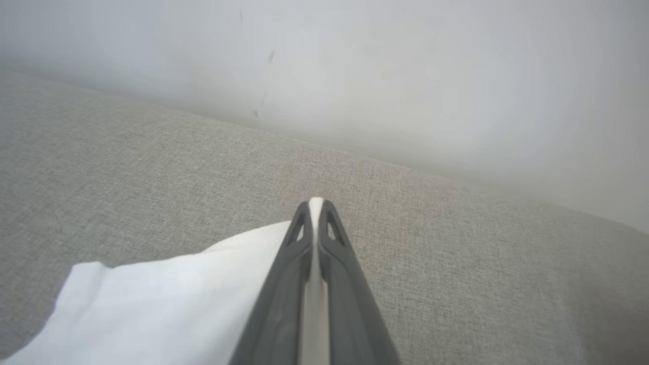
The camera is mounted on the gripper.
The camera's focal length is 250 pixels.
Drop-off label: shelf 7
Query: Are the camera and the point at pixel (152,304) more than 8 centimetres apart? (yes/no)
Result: yes
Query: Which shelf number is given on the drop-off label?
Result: Shelf 7
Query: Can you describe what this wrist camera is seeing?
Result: A gripper reaches in from the bottom of the view, with its two fingers close together and something white between their tips. White cloth lies to the left on a textured fabric surface. A plain, pale wall rises behind it.
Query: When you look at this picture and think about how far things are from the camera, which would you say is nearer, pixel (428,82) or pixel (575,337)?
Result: pixel (575,337)
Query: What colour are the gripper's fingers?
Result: The gripper's fingers are dark grey.
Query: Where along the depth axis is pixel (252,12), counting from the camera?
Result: 26.4 centimetres
